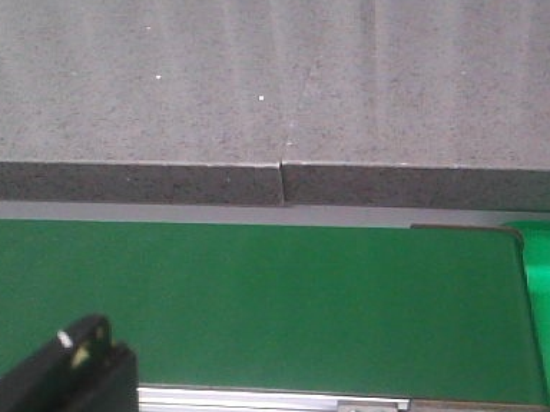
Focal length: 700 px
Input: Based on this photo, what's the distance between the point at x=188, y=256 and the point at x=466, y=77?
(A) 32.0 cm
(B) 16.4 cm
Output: A
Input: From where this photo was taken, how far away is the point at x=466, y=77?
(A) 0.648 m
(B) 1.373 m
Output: A
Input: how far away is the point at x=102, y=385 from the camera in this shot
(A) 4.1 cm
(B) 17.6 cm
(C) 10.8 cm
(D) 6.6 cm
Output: C
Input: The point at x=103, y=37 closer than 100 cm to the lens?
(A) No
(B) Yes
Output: B
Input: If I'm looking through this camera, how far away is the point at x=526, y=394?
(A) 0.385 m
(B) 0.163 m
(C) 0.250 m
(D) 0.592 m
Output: A
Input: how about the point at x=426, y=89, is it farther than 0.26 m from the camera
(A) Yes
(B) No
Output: A
